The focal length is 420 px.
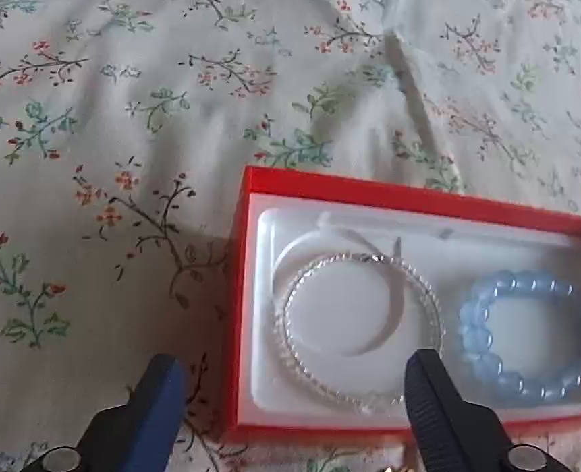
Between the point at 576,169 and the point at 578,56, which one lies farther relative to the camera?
the point at 578,56

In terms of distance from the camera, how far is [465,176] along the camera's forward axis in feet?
0.888

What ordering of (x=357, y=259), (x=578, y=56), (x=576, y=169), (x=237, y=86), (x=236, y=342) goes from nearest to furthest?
(x=236, y=342) → (x=357, y=259) → (x=237, y=86) → (x=576, y=169) → (x=578, y=56)

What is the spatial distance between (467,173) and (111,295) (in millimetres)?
201

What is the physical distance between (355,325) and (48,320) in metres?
0.120

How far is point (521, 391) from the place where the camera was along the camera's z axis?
0.562 ft

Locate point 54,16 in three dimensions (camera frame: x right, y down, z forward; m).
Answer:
(-0.152, -0.140, 0.271)

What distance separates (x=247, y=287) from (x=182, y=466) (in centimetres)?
7.3

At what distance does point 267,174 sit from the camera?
0.177 m

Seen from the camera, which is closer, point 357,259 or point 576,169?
point 357,259

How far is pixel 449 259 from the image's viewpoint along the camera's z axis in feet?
0.654

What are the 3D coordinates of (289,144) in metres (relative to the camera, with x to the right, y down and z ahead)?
(0.000, -0.047, 0.253)

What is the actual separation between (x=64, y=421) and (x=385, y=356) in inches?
4.78

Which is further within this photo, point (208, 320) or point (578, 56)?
point (578, 56)

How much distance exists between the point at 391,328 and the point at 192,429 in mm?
85

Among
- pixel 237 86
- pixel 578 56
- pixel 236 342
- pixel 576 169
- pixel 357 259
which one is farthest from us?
pixel 578 56

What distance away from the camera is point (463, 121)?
303 mm

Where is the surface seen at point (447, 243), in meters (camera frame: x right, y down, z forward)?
(0.066, 0.003, 0.202)

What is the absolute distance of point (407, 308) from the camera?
0.188 meters

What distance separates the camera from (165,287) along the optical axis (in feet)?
0.653

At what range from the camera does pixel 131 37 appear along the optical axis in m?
0.277

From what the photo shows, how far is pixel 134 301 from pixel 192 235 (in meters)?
0.040

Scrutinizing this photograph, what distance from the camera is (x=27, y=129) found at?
216 millimetres
